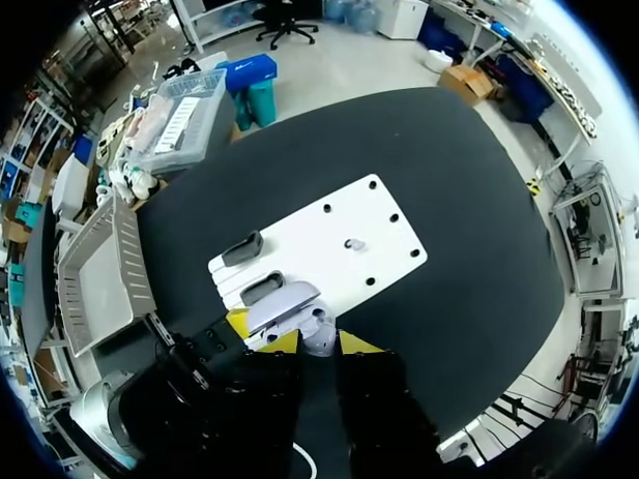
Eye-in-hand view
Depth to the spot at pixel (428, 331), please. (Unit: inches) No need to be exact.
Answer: 11 in.
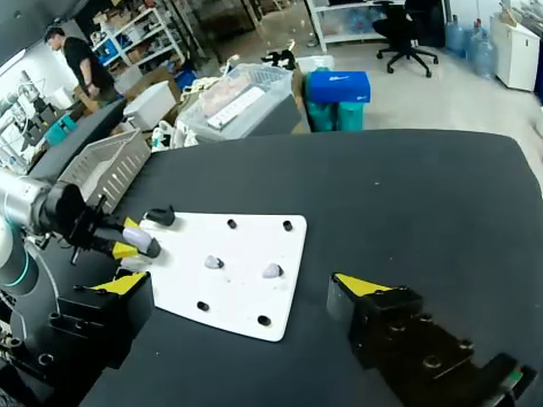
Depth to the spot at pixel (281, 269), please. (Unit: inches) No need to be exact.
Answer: 11 in.
